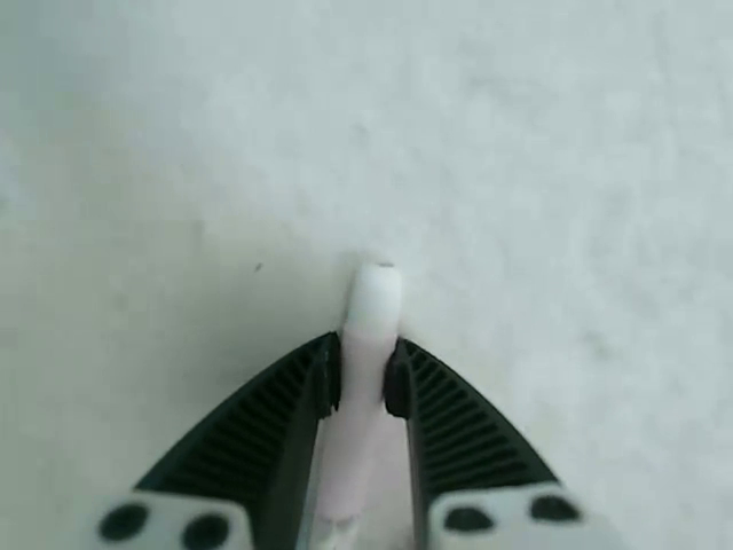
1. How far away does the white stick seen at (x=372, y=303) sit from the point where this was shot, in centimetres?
about 13.4 cm
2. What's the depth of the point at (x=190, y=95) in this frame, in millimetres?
about 122 mm
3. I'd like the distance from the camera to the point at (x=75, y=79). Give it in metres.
about 0.121 m
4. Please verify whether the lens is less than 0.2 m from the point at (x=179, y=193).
yep
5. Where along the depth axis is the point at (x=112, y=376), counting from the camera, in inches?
about 5.9 in
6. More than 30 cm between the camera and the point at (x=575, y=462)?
nope
